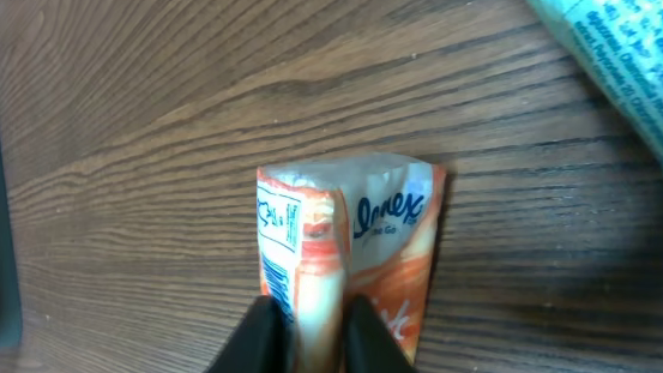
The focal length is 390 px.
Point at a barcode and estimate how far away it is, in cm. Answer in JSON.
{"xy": [276, 274], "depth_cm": 8.4}
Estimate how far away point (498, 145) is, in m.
0.102
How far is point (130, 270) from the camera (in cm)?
23.2
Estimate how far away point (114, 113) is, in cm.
23.3
